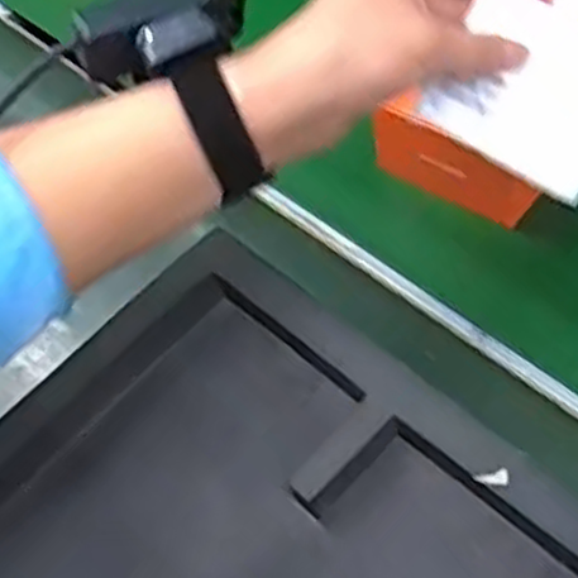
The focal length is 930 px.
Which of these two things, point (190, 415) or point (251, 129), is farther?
point (190, 415)

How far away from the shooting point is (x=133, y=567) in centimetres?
39.3

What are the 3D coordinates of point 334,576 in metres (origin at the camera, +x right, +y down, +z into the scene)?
(0.018, 0.116, 0.372)

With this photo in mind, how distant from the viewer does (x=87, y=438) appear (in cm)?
43.2

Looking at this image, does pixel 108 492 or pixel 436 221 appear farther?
pixel 436 221

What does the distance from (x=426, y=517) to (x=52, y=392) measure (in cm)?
17.4

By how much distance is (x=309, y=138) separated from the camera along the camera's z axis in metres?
0.396

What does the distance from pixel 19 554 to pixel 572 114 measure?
312 millimetres

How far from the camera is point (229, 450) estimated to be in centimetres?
41.3

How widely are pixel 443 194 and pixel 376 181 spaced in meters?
0.043

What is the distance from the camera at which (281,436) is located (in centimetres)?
40.8

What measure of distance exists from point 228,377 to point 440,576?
0.133 meters

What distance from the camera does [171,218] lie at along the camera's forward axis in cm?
39.2

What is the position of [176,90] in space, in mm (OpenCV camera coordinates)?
(-45, -80, 385)

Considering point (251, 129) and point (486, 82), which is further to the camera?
point (486, 82)

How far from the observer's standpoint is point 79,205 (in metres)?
0.371

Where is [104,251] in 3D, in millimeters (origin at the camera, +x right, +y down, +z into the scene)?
(-75, -15, 390)

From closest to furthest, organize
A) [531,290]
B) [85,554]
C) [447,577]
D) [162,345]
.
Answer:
[447,577] → [85,554] → [162,345] → [531,290]

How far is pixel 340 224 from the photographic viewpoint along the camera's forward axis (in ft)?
1.914

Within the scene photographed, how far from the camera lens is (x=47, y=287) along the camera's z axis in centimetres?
38.3

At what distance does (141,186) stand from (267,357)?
0.102m

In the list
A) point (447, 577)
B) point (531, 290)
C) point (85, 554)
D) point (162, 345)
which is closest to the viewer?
point (447, 577)
